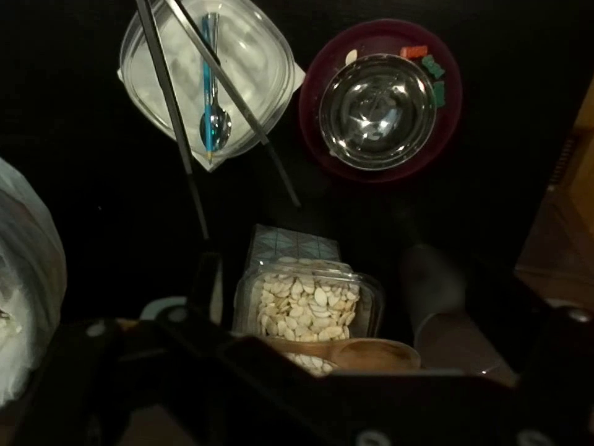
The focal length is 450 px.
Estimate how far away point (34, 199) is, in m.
0.421
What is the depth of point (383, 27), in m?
0.494
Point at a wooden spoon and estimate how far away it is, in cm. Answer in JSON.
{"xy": [361, 354], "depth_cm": 44.0}
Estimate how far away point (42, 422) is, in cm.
8.1
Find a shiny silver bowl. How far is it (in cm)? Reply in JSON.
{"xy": [377, 109], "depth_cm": 50.0}
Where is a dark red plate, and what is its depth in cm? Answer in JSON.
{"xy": [380, 36], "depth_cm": 49.6}
